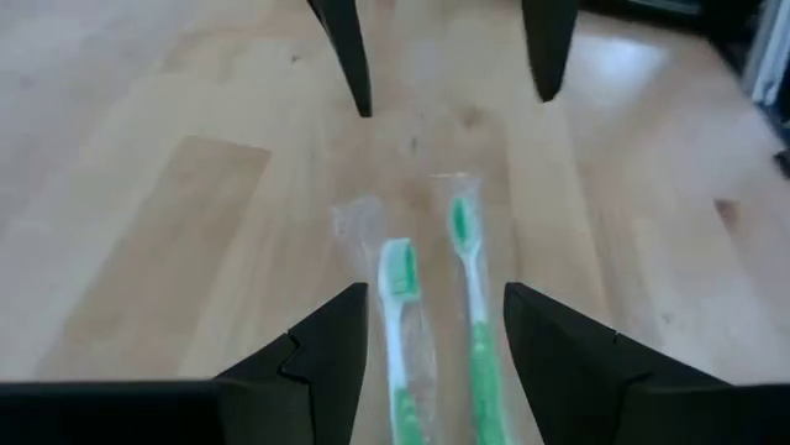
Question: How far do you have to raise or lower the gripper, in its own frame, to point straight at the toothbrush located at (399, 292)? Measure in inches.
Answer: 1.4 inches down

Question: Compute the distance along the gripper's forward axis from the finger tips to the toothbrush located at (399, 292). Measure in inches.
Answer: 2.6 inches

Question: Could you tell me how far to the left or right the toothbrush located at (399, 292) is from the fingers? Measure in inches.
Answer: 0.4 inches left

